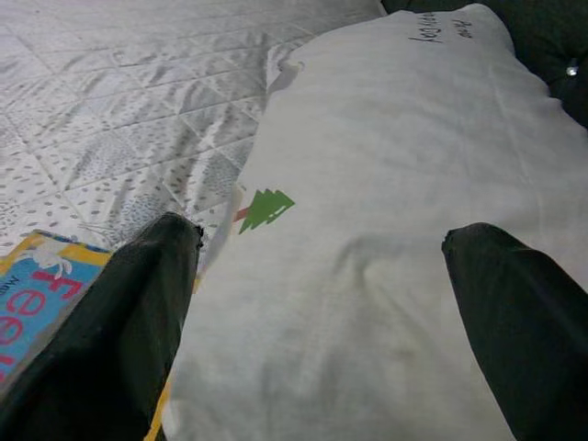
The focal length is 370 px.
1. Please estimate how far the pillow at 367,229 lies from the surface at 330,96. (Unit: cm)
15.4 cm.
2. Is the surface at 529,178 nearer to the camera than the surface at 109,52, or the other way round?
The surface at 529,178.
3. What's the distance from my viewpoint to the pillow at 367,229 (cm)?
21.6 cm.
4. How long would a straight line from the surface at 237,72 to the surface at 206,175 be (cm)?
31.3 cm.
